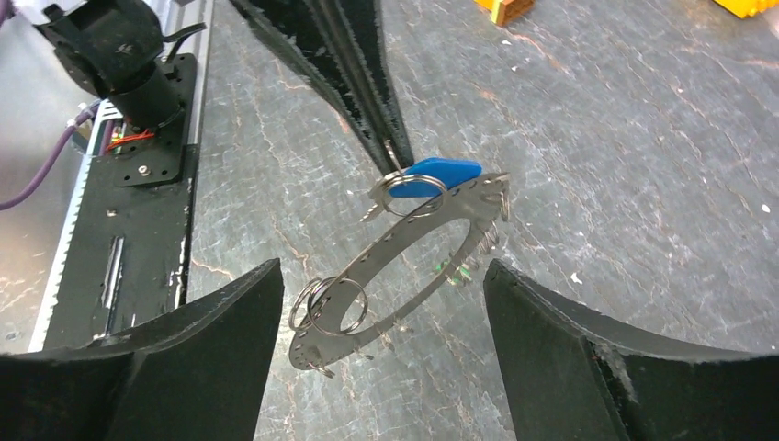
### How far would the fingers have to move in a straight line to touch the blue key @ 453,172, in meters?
0.043 meters

